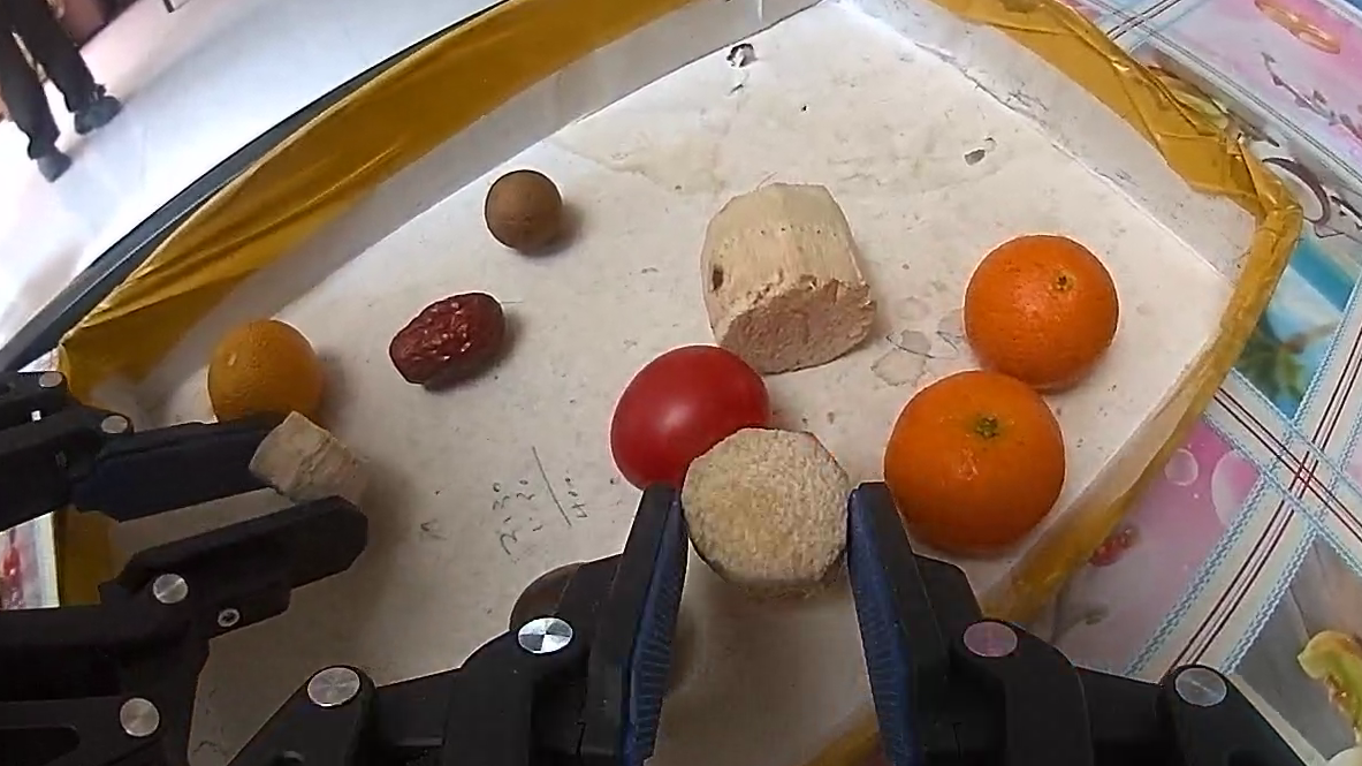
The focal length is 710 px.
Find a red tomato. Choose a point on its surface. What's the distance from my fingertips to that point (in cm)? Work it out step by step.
Where the fingertips would meet: at (763, 515), depth ≈ 12.9 cm
Red tomato: at (695, 395), depth ≈ 13.2 cm
Forward = object depth - fingertip depth = 13.2 - 12.9 = 0.3 cm
Right of the fingertips ≈ -1.3 cm
Down from the fingertips ≈ -2.2 cm
Distance = √(forward² + right² + down²) = √(0.3² + (-1.3)² + (-2.2)²) = 2.6 cm
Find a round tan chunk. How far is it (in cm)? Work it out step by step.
Position in the image: (766, 499)
Edges: (758, 593), (770, 430)
Apparent size = √((770 - 758)² + (593 - 430)²) = 163 px
Physical size ≈ 2.9 cm
Depth = focal length × physical size / apparent size = 710 × 2.9 / 163 = 12.6 cm
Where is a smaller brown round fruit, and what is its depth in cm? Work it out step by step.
Position in the image: (523, 209)
Edges: (524, 169), (524, 251)
Apparent size = 251 - 169 = 82 px
Physical size ≈ 2.1 cm
Depth = focal length × physical size / apparent size = 710 × 2.1 / 82 = 18.2 cm
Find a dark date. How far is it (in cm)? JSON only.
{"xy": [453, 338], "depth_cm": 15.7}
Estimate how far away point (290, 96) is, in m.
1.631
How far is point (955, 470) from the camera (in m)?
0.121
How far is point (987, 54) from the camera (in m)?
0.204
